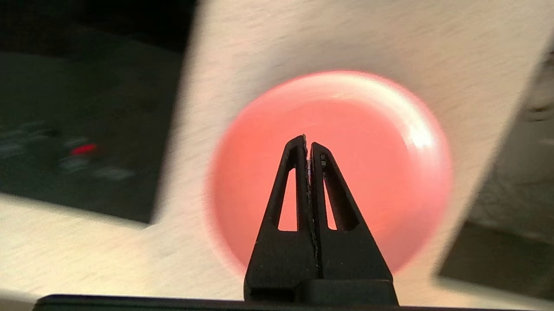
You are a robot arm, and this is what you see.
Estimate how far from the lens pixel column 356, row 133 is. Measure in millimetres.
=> 245
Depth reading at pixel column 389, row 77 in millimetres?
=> 239
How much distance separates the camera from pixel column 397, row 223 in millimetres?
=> 256
